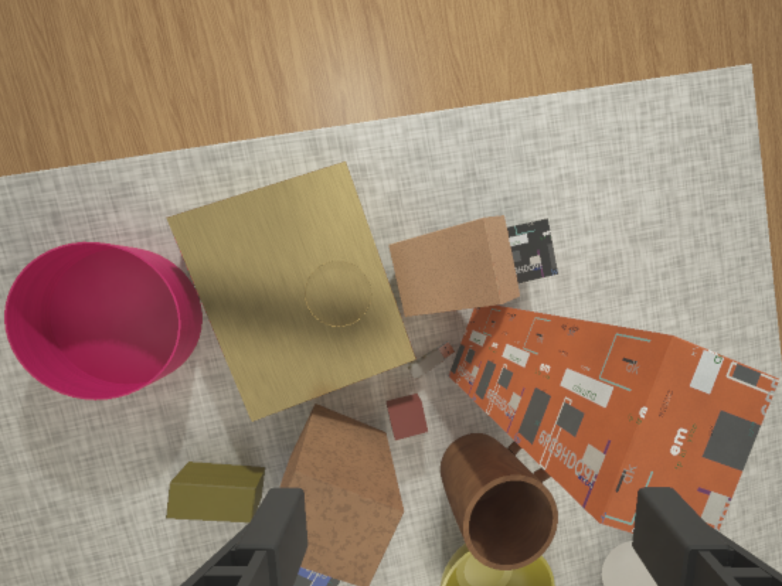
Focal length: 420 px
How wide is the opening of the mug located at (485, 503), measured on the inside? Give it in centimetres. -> 6.8 centimeters.
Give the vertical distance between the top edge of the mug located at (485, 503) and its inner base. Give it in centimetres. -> 9.1 centimeters.
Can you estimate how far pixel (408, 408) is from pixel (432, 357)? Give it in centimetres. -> 5.2 centimeters.
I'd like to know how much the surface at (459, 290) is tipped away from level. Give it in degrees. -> 47°.
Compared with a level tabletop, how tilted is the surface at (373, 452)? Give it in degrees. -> 90°.
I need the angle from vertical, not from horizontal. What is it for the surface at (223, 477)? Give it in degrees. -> 0°.
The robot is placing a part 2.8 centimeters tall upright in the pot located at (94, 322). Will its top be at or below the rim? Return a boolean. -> True
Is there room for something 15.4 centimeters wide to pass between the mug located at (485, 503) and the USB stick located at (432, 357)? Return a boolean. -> False
